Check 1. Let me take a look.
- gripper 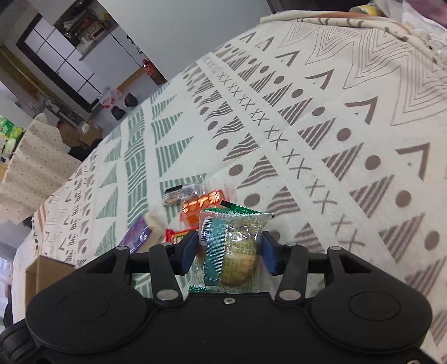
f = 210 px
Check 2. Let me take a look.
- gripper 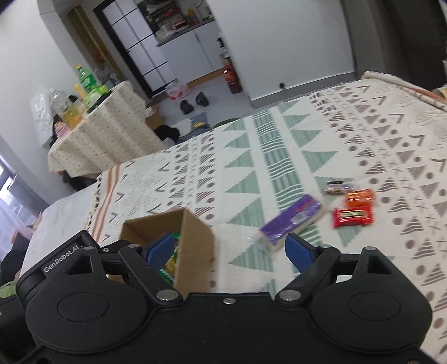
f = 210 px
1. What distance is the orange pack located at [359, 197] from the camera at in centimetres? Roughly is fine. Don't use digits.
Twenty-nine centimetres
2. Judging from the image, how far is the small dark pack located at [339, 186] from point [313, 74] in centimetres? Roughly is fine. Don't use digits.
One hundred forty centimetres
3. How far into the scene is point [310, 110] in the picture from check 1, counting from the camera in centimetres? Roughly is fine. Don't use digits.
Twenty-three centimetres
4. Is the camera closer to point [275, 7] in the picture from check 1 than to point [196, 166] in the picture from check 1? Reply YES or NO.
NO
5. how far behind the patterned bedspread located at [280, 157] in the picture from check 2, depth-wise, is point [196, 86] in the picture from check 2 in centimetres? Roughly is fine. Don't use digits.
One hundred ninety-nine centimetres
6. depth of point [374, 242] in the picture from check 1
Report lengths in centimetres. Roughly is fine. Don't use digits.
Thirteen centimetres
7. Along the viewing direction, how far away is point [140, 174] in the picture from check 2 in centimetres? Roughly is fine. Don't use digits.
Sixty-seven centimetres
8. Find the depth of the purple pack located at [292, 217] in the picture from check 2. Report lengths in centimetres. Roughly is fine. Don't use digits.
Thirty-two centimetres
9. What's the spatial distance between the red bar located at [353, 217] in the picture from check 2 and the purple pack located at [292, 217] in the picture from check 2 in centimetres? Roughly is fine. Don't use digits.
Ten centimetres
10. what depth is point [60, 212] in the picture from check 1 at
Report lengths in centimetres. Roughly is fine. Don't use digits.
Fifty centimetres
